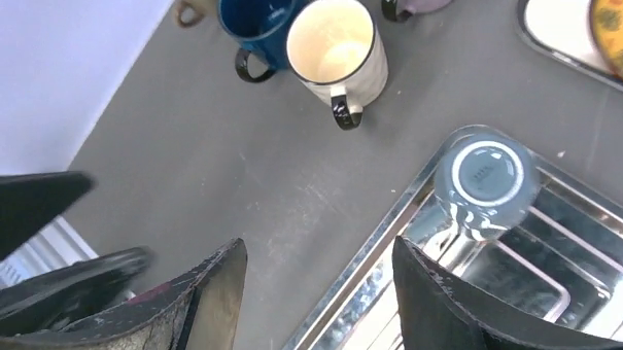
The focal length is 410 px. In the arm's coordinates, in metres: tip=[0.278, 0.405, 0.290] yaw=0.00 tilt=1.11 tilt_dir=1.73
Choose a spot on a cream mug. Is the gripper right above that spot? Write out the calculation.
Cream mug: at (335, 49)
Going straight down, the gripper lands at: (405, 268)
Offset right in the image ≈ -0.059 m
Offset up in the image ≈ 0.223 m
Image right, in the arm's axes = (cos(yaw), sin(yaw)) = (cos(0.00), sin(0.00)) = (1.000, 0.000)
Image up, in the arm's axes = (-sin(yaw), cos(yaw)) = (0.000, 1.000)
Move = offset right · image right + offset up · image up = -0.059 · (1.000, 0.000) + 0.223 · (0.000, 1.000) = (-0.059, 0.223) m
New position = tip + move = (0.278, 0.405) + (-0.059, 0.223) = (0.219, 0.628) m
Length of the move = √((-0.059)² + 0.223²) = 0.231 m
Lined up (within 0.02 m)? 0.231 ≥ 0.02, so no
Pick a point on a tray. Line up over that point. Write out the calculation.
Tray: at (578, 266)
Going straight down, the gripper lands at: (405, 268)
Offset right in the image ≈ 0.153 m
Offset up in the image ≈ 0.000 m
Image right, in the arm's axes = (cos(yaw), sin(yaw)) = (cos(0.00), sin(0.00)) = (1.000, 0.000)
Image up, in the arm's axes = (-sin(yaw), cos(yaw)) = (0.000, 1.000)
Move = offset right · image right + offset up · image up = 0.153 · (1.000, 0.000) + 0.000 · (0.000, 1.000) = (0.153, 0.000) m
New position = tip + move = (0.278, 0.405) + (0.153, 0.000) = (0.431, 0.405) m
Length of the move = √(0.153² + 0.000²) = 0.153 m
Lined up before moving (within 0.02 m)? 0.153 ≥ 0.02, so no
